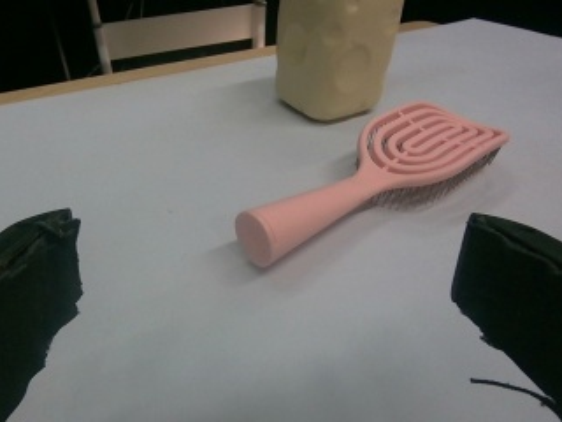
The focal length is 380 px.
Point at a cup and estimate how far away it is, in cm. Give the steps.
Pixel: (338, 53)
Edges: (278, 61), (389, 61)
Size in pixels = 389 - 278 = 111 px
True size ≈ 9.7 cm
Distance from the camera = focal length · true size / size in pixels = 380 · 9.7 / 111 = 33.2 cm
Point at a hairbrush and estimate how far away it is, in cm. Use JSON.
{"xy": [383, 173], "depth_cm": 24.5}
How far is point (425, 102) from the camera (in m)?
0.295
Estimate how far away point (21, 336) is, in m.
0.068
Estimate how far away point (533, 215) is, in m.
0.248
